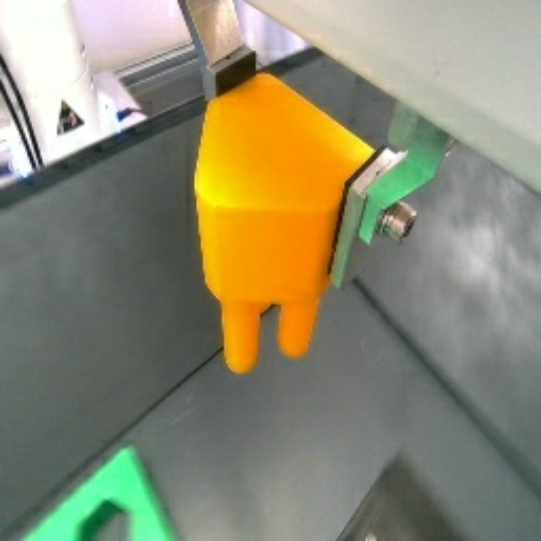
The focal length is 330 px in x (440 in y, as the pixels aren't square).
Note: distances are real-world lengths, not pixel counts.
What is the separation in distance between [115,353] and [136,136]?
180mm

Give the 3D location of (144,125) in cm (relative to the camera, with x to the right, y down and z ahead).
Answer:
(-13.3, -12.3, 36.8)

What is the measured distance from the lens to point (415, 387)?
426 mm

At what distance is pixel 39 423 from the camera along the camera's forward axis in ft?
1.074

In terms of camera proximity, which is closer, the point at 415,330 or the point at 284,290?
the point at 284,290

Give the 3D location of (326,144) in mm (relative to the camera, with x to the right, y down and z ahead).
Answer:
(25, -39, 132)

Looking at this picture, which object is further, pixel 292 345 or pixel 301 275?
pixel 292 345

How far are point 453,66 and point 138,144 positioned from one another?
35.1 centimetres

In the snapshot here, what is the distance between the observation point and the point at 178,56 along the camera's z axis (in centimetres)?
80.3

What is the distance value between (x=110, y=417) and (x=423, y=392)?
380mm

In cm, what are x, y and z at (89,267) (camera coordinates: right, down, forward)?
(-18.0, -0.4, 34.0)

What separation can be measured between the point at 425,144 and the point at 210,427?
0.351 metres

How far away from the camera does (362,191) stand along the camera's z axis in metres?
0.110

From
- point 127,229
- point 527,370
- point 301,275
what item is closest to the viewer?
point 301,275

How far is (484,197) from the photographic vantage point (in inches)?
16.12

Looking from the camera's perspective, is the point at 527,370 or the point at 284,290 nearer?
the point at 284,290

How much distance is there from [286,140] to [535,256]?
395mm

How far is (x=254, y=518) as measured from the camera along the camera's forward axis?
0.344 metres

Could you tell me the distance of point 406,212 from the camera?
106mm

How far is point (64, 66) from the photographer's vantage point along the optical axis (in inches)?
16.33

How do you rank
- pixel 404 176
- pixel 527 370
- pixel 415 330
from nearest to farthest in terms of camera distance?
pixel 404 176 < pixel 527 370 < pixel 415 330

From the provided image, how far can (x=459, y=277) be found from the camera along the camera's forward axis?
0.422 meters

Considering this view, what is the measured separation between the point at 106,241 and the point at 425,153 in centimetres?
33.0
